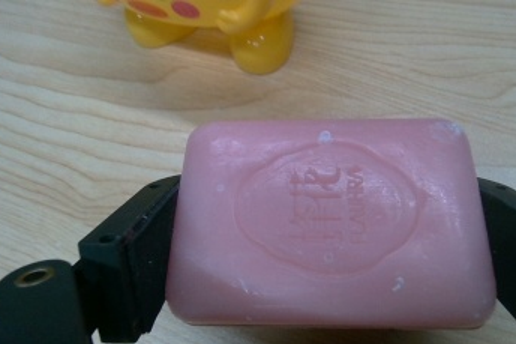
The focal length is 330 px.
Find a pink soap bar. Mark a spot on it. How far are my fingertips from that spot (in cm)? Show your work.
Where the fingertips would meet: pixel (320, 199), depth ≈ 11.2 cm
Pink soap bar: pixel (332, 236), depth ≈ 7.4 cm
Forward = object depth − fingertip depth = 7.4 − 11.2 = -3.8 cm
Right of the fingertips ≈ 0.0 cm
Down from the fingertips ≈ 0.6 cm
Straight-line distance = √(forward² + right² + down²) = √((-3.8)² + 0.0² + 0.6²) = 3.8 cm
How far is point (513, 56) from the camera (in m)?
0.145
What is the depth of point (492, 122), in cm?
13.3
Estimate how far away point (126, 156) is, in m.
0.144
